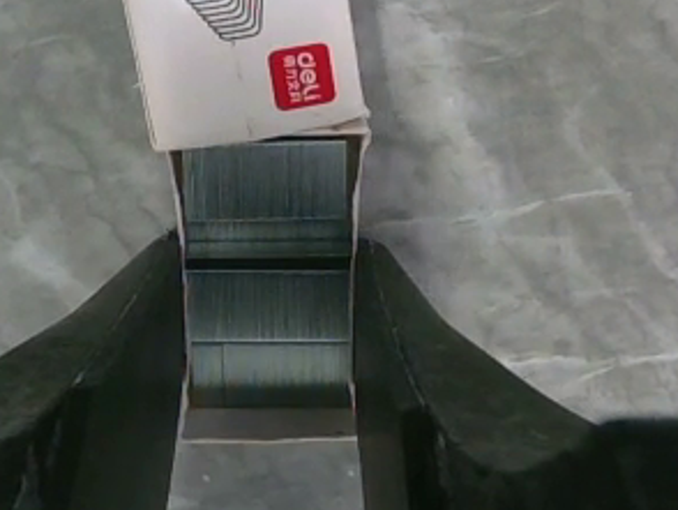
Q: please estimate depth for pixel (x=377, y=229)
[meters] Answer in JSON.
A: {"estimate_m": 0.151}
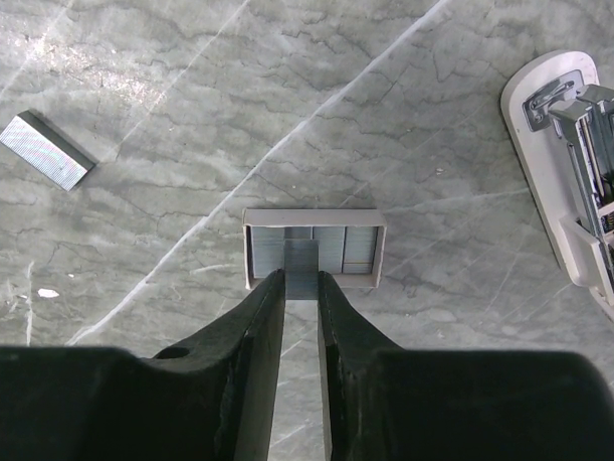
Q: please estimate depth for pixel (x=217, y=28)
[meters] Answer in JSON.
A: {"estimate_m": 0.123}
